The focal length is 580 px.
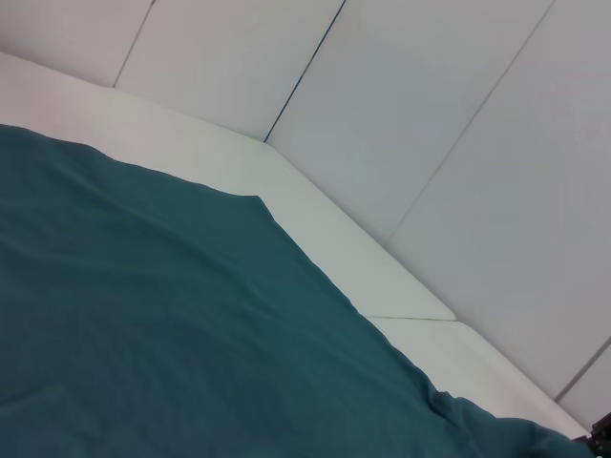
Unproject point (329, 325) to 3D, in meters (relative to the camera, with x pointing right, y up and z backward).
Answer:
(0.034, -0.103, -0.643)

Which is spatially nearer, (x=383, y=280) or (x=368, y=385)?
(x=368, y=385)

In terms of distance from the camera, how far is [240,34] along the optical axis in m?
1.06

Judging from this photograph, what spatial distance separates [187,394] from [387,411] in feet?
0.70

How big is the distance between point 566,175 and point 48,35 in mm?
789

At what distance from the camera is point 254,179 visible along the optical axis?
986 mm

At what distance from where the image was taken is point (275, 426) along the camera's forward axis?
1.437 ft

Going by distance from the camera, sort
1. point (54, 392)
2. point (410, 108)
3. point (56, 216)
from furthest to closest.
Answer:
point (410, 108) > point (56, 216) > point (54, 392)

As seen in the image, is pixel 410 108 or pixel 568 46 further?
pixel 410 108

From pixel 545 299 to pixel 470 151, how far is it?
0.27 m

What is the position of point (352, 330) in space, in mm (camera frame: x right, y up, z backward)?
(61, -112, -662)

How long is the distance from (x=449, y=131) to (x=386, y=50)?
0.691 feet

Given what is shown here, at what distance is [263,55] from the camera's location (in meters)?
1.12

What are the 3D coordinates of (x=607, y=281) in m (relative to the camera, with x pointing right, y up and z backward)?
(0.429, -0.067, -0.819)

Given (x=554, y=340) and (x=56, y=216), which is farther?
(x=554, y=340)

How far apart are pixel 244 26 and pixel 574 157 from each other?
598mm

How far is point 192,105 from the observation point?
1.10 metres

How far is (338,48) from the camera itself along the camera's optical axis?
1.16 meters

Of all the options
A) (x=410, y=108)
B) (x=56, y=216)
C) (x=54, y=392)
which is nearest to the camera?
(x=54, y=392)

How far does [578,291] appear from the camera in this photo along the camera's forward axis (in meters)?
0.84

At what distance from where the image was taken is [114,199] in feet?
2.02

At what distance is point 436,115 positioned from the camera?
1015 mm

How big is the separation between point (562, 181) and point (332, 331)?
466 millimetres
